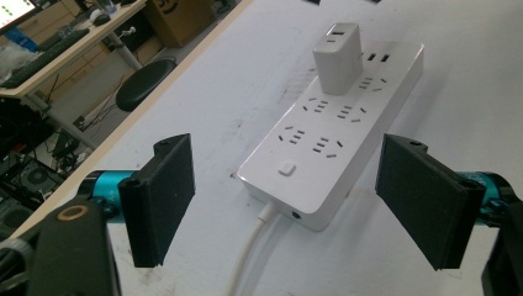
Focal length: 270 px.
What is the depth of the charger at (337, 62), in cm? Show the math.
True span ≈ 6.5 cm
Opposite edges: (335, 24), (340, 94)
Apparent span = sqrt((340 - 335)^2 + (94 - 24)^2) = 70 px
Depth = focal length * true span / apparent span = 270 * 6.5 / 70 = 25.1 cm
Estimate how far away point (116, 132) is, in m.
0.467
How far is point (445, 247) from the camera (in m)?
0.072
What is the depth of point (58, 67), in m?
1.130
